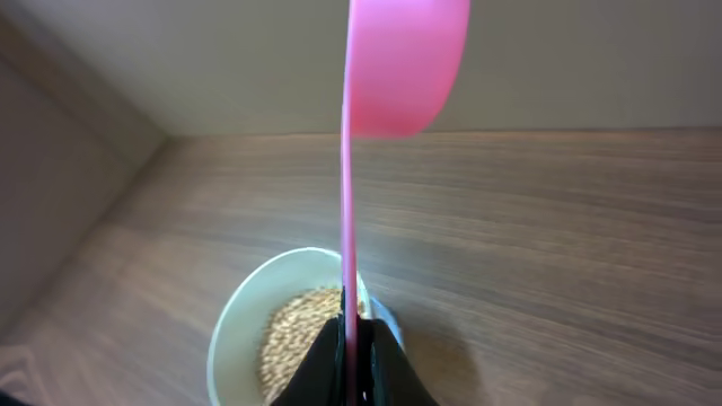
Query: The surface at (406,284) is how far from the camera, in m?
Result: 0.411 m
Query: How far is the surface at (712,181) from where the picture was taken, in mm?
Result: 332 mm
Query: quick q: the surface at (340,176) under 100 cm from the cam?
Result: yes
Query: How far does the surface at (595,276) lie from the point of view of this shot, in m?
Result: 0.329 m
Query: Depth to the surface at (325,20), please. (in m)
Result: 0.445 m
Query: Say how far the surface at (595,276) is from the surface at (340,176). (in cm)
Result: 35.9 cm
